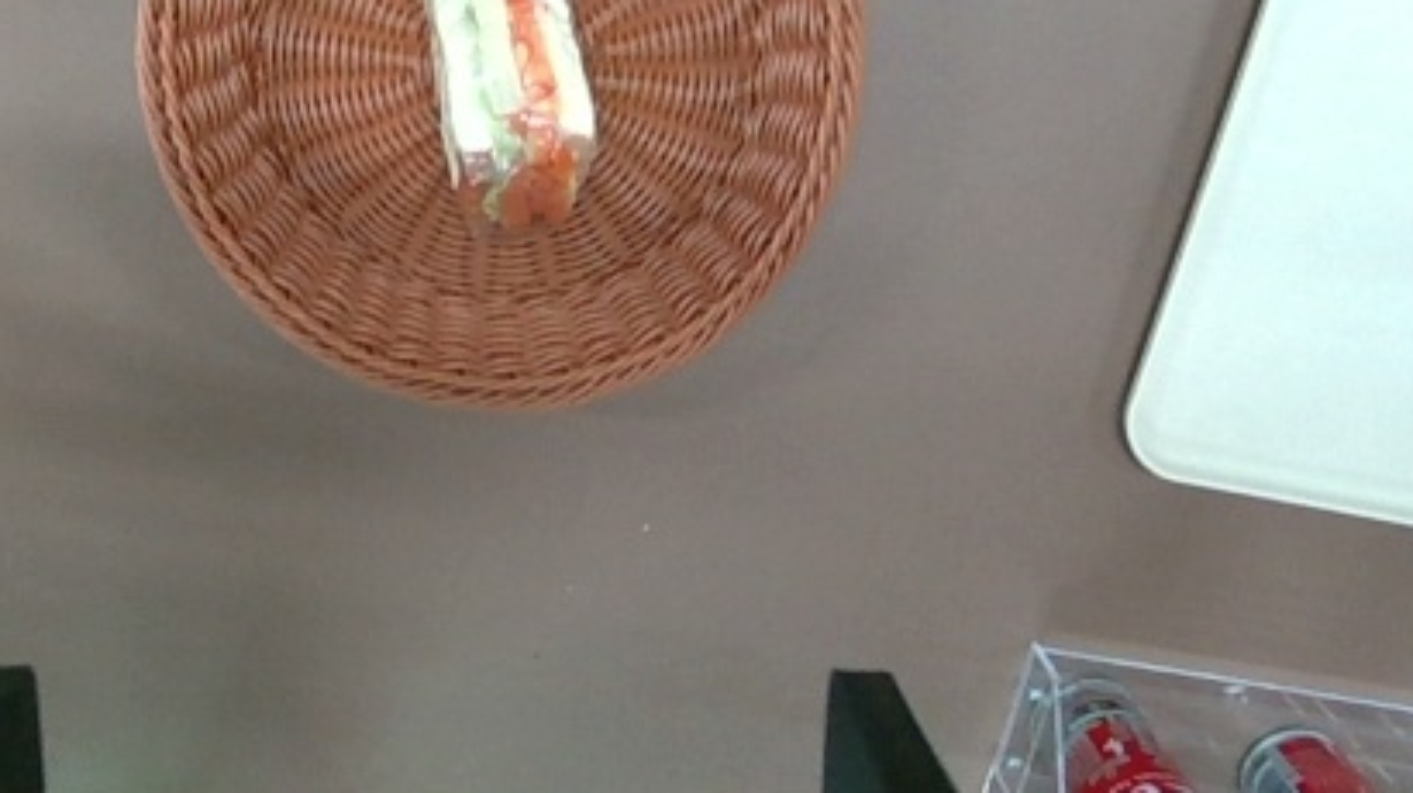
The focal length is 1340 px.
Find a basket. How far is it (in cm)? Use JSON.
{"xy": [260, 39], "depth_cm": 58.2}
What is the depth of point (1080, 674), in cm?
66.7
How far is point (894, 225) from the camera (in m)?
0.610
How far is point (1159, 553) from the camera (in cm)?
65.3
